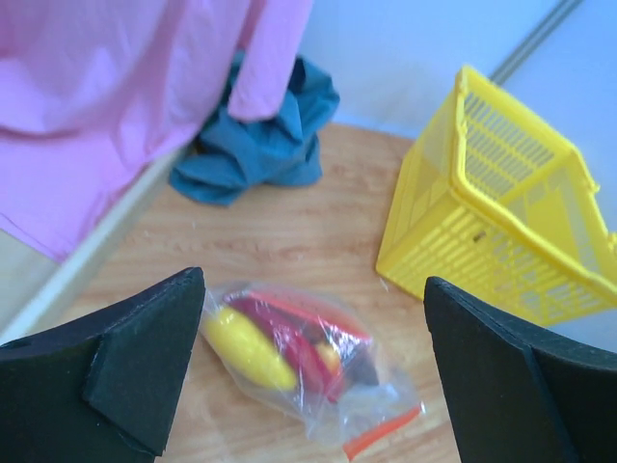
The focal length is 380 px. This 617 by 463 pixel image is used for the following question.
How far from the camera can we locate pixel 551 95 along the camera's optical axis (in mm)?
821

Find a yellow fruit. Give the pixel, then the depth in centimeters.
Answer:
[246,341], 37.2 centimeters

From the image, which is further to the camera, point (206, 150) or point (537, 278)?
point (206, 150)

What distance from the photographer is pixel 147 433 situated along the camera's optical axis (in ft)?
0.34

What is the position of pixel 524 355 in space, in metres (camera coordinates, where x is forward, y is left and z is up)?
(0.077, -0.044, -0.025)

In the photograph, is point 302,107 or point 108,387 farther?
point 302,107

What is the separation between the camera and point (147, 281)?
0.45 metres

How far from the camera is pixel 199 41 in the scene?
16.87 inches

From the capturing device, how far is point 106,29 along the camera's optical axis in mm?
396

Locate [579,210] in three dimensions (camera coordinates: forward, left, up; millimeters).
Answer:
(679, -484, 44)

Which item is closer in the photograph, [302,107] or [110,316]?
[110,316]

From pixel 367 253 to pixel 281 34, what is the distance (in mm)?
375

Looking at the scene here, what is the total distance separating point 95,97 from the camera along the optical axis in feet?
1.44

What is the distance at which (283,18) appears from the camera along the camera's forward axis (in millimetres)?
408

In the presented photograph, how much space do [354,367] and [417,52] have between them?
0.68 metres

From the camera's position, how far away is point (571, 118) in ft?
2.59

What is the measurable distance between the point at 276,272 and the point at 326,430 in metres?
0.24

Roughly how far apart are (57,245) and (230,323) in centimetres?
21.9
